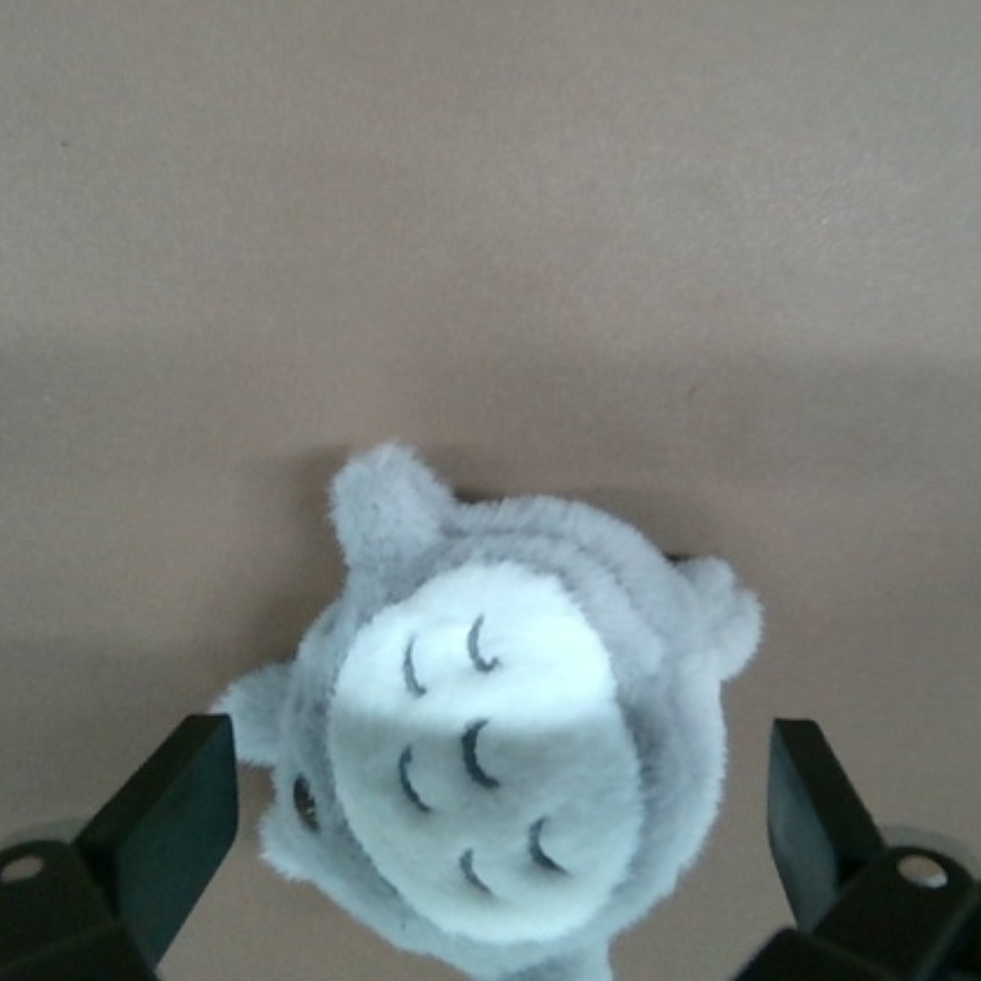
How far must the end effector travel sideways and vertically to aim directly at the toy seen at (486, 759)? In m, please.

left by 0.001, up by 0.009

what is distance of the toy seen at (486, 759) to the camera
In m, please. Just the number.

0.148

